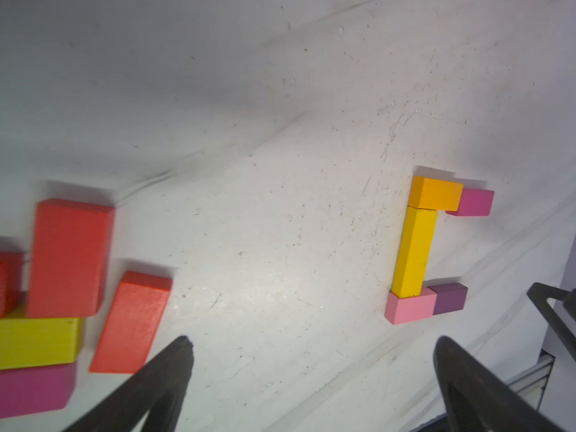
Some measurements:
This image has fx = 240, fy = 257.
Compute the up-down displacement of the red block seen at x=73, y=230 from the gripper's pointing axis in the end effector's frame. In cm, please. Count down as positive.
-2.0
How far is the pink block seen at x=406, y=309 from where the fingertips are, in cm?
20.1
Quick check: fingertips to the red block seen at x=73, y=230, along the approach axis, how far, in cm?
5.2
What distance is the long yellow block seen at x=421, y=219 from the robot's fingertips, in cm?
18.8
Relative to my gripper, is the red block seen at x=73, y=230 on the left or the right?
left
